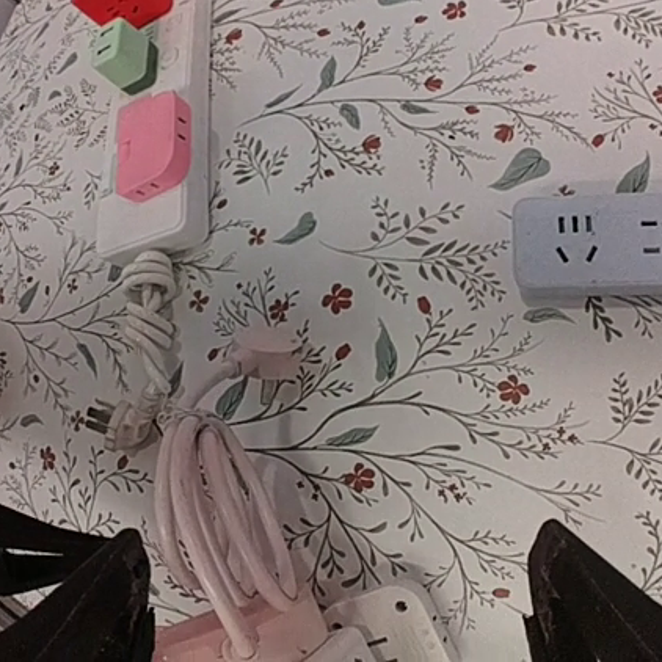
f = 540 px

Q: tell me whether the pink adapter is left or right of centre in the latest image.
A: Left
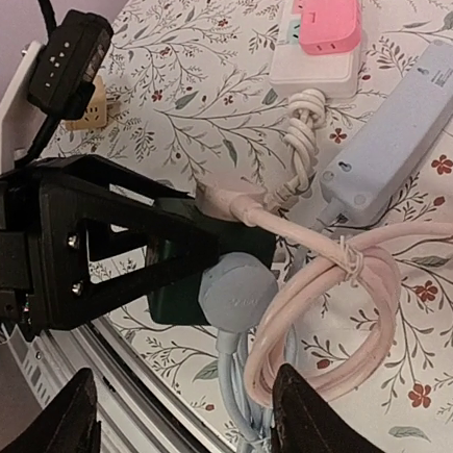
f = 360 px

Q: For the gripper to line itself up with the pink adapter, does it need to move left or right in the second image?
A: Right
